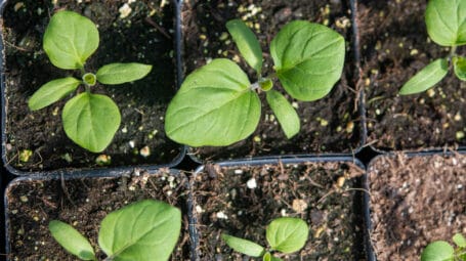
> Distance from camera to the spot at [440, 205]: does it exceed 0.6 meters?
a. No
b. Yes
a.
> does the green seedling leaf located at [213, 106] sit further than 0.2 meters away from the lens
a. No
b. Yes
b.
> How far away from the viewer does the green leaf pair located at [239, 99] sit?
a. 0.158 meters
b. 1.107 meters
c. 0.579 meters
d. 0.303 meters
d.
> Tell me how far into the scene the spot at [154, 124] sits, measured from the camera.
a. 0.667 meters
b. 0.186 meters
c. 0.098 meters
d. 0.352 meters
d.
> distance camera the spot at [87, 102]
a. 0.313 meters
b. 0.611 meters
a.
> Guess how far the spot at [295, 143] is from the lens.
a. 1.596 meters
b. 0.356 meters
c. 0.754 meters
b.
> what is distance between the green leaf pair located at [239, 99] and the spot at [87, 102]
a. 0.036 meters
b. 0.059 meters
b.
> Q: distance between the spot at [440, 205] and the green seedling leaf located at [213, 106]?
a. 0.071 meters
b. 0.127 meters
c. 0.039 meters
d. 0.228 meters
b.
